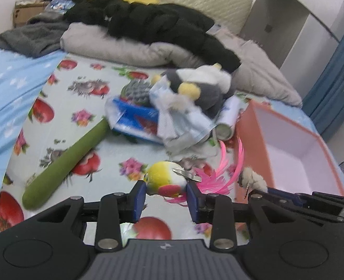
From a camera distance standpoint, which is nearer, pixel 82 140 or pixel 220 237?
pixel 220 237

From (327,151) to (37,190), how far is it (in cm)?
75.2

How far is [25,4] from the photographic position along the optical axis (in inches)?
39.65

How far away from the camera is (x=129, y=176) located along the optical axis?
369mm

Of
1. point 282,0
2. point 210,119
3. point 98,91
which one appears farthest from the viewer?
point 282,0

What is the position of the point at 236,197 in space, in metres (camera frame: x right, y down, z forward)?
(0.143, 0.127, 0.405)

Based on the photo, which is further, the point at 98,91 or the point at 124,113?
the point at 98,91

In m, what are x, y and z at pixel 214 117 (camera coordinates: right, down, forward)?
(0.133, -0.070, 0.600)

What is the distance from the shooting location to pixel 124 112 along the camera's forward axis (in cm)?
41.1

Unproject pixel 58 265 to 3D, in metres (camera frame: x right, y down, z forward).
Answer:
(-0.034, 0.038, 0.043)

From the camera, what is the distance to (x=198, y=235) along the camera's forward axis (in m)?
0.321

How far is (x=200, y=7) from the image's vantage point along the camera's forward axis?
5.364 ft

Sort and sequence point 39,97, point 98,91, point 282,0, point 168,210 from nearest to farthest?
point 168,210, point 39,97, point 98,91, point 282,0

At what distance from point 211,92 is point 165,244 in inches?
19.72

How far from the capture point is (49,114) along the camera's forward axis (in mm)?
393

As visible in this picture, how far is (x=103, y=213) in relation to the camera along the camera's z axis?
81 millimetres

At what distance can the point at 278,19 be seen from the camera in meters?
1.749

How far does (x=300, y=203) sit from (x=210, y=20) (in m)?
1.083

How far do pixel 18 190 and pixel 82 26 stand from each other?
75.1 cm

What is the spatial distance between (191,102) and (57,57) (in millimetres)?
524

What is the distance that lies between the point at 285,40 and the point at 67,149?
90.34 inches

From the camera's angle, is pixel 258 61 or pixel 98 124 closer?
pixel 98 124

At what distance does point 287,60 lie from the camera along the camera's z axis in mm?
1745
